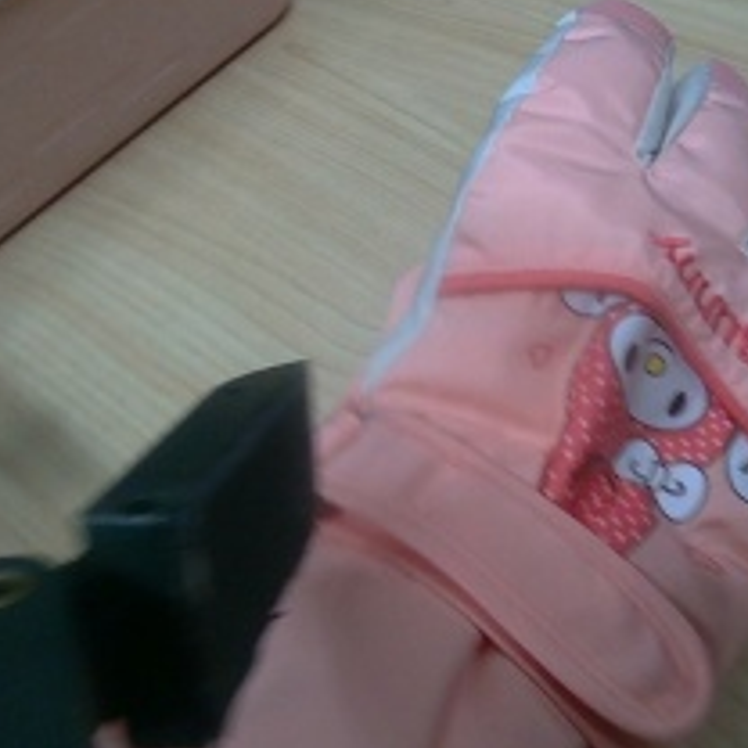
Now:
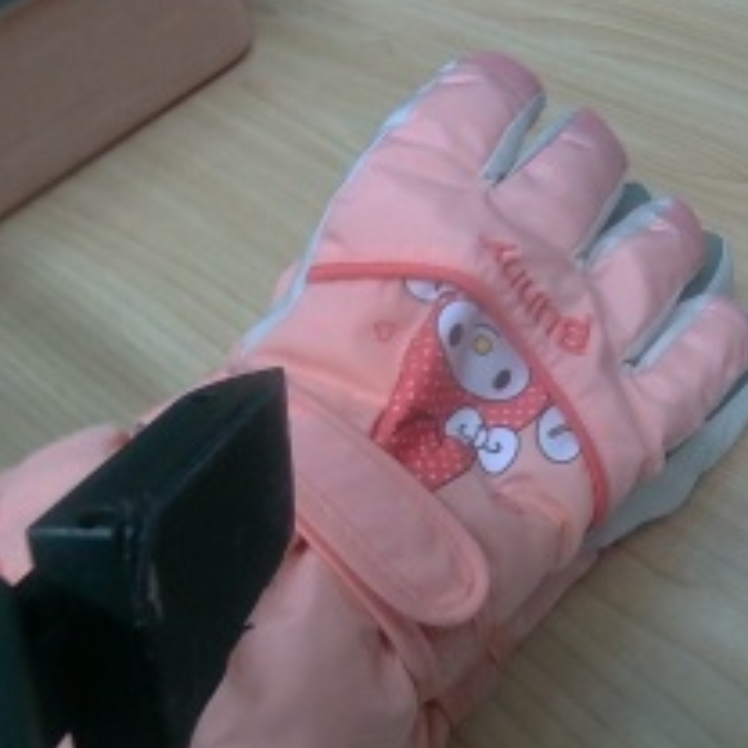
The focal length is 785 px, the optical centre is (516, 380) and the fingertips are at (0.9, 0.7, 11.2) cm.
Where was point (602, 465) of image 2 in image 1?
out of view
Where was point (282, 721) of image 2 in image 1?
out of view
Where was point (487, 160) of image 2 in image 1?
[638, 133]
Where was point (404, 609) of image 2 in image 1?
[618, 718]
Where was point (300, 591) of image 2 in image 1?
[497, 706]
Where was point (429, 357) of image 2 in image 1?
[604, 389]
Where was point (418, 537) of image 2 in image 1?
[621, 621]
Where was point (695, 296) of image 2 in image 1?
out of view
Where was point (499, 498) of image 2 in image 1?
[692, 553]
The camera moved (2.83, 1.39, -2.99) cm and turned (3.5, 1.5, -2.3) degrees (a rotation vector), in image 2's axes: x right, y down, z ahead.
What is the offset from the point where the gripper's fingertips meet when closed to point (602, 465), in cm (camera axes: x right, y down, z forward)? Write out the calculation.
In image 1: out of view, so can't triangulate
Depth ≈ 17.3 cm
Right of the camera = (x - centre x) × depth / focal length = (602 - 516) × 17.3 / 785 = 1.9 cm
Down from the camera = (y - centre y) × depth / focal length = (465 - 380) × 17.3 / 785 = 1.9 cm
From the fingertips = (right, down, depth) - fingertips = (1.9, 1.9, 17.3) - (0.9, 0.7, 11.2) = (1.0, 1.2, 6.1) cm
Between the fingers? no
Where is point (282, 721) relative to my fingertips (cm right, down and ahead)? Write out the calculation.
In image 1: out of view, so can't triangulate
Depth ≈ 12.1 cm
Right of the camera = (x - centre x) × depth / focal length = (282 - 516) × 12.1 / 785 = -3.6 cm
Down from the camera = (y - centre y) × depth / focal length = (721 - 380) × 12.1 / 785 = 5.3 cm
From the fingertips = (right, down, depth) - fingertips = (-3.6, 5.3, 12.1) - (0.9, 0.7, 11.2) = (-4.5, 4.6, 0.9) cm
Between the fingers? no
